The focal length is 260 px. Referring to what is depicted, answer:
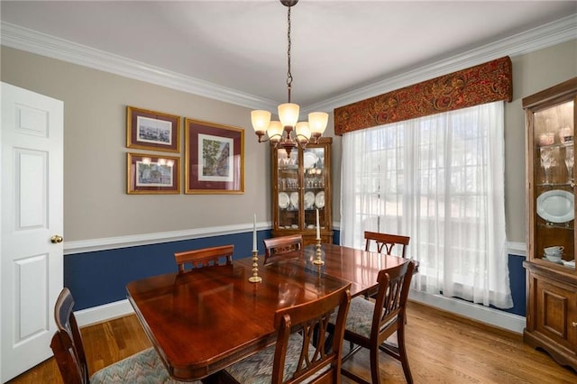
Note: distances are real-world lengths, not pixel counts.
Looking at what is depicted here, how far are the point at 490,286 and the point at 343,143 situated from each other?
2.28m

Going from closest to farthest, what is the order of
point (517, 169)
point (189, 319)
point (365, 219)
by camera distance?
point (189, 319)
point (517, 169)
point (365, 219)

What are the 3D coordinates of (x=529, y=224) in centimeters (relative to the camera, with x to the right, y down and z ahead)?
(199, 26, 217)

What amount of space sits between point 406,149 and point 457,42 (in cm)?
110

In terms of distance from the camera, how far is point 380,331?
1.60 metres

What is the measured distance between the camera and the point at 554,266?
201 centimetres

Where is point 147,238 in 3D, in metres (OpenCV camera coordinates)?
(-1.54, 0.51, 2.88)

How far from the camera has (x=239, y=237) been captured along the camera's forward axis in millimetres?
3650

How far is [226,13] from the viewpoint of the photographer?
1.98m

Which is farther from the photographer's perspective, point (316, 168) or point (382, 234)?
point (316, 168)

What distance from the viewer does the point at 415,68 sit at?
9.41 feet

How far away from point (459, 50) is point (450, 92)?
0.38m

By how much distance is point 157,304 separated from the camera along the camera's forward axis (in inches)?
52.2

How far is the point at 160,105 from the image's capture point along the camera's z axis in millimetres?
2977

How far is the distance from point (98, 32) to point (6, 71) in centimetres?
80

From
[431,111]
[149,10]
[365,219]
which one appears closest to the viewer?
[149,10]

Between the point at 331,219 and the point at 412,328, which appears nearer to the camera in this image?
the point at 412,328

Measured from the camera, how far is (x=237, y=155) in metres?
3.62

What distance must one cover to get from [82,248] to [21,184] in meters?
0.81

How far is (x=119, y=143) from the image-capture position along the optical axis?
8.93 ft

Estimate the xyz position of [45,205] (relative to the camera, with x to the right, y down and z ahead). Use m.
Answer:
(-1.93, 0.10, 2.09)

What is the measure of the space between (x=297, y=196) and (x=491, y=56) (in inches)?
103

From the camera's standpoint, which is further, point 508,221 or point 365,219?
point 365,219
